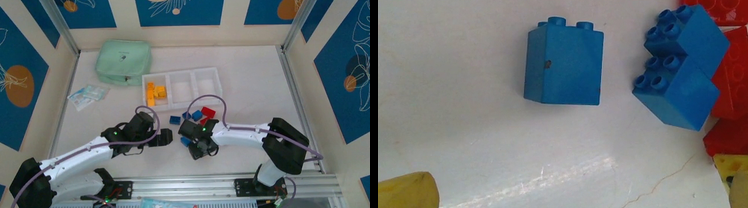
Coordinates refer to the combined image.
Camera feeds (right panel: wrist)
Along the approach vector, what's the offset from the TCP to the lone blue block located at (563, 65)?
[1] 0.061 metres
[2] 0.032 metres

1

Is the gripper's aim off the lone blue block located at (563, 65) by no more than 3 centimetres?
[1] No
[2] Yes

2

